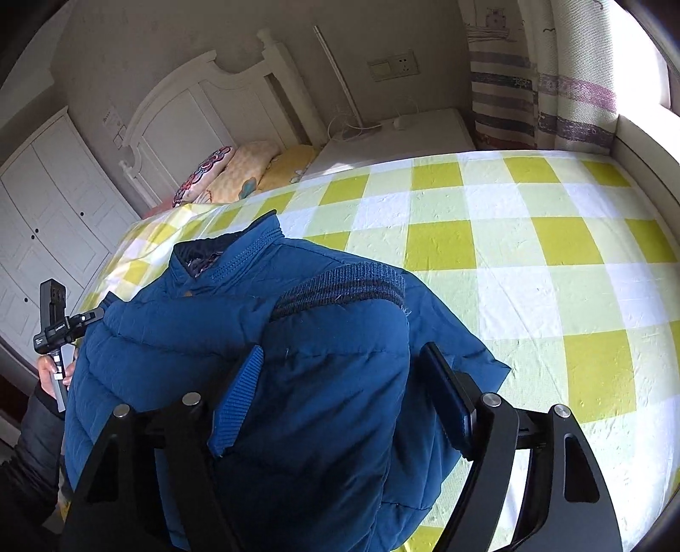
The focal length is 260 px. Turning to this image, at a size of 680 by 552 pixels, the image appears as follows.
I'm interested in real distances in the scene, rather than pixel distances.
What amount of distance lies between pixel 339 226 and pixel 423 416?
20.5 centimetres

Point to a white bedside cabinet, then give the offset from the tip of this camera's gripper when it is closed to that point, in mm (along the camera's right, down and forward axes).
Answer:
(407, 136), offset (192, -470, 542)

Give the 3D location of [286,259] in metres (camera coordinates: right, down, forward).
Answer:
(-0.049, -0.021, 0.226)

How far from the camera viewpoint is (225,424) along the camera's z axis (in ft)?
0.23

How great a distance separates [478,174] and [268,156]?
92.8 cm

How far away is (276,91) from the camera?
799mm

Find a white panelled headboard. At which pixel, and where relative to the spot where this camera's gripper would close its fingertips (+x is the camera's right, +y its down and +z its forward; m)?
[204,111], offset (-0.638, -0.830, 0.764)

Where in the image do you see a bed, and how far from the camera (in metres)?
(531, 237), 0.165 metres

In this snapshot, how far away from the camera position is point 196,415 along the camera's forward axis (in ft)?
0.21

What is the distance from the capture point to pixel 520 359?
122 millimetres

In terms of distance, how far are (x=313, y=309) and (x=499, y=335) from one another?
112 millimetres

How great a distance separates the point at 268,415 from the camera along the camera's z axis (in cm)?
10.3

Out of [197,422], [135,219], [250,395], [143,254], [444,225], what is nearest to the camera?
[197,422]

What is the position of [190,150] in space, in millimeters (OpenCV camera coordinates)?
(-802, -701, 1084)

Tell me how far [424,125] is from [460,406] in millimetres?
845

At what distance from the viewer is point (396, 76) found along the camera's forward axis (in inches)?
27.23

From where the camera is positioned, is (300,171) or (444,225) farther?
(300,171)

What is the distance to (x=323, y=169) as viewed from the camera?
2.391 feet

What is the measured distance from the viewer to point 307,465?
0.09 meters

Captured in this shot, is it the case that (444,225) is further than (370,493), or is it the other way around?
(444,225)
